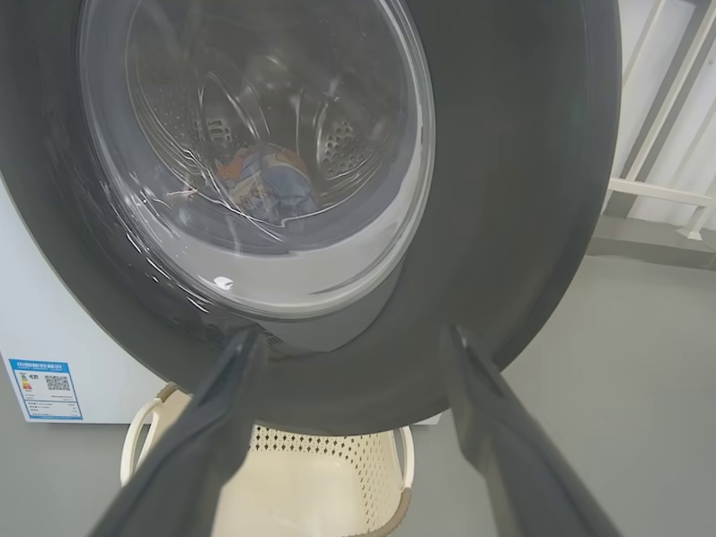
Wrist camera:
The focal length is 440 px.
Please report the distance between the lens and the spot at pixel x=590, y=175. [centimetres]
22.1 cm
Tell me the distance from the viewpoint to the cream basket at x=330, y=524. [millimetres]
552 mm
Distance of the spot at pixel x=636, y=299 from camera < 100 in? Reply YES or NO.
YES
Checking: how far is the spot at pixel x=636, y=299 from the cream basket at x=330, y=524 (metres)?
1.048 m
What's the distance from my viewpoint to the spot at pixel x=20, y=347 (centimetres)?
50.6 cm
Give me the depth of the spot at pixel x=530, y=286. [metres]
0.259 m
